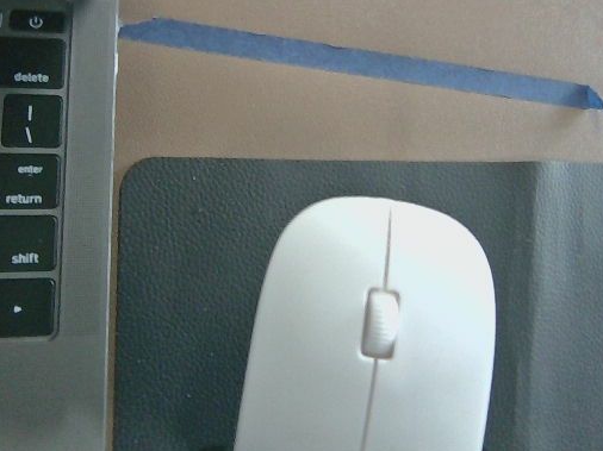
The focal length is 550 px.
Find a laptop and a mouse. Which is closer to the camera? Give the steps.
Laptop: pixel (18, 124), depth ≈ 17.0 cm
Mouse: pixel (370, 325), depth ≈ 12.5 cm
Comparison: 12.5 < 17.0
Closer: mouse
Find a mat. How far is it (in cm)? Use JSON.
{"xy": [591, 276], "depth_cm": 20.6}
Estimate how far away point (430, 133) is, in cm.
20.4
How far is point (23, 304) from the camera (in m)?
0.163
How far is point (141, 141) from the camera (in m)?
0.185
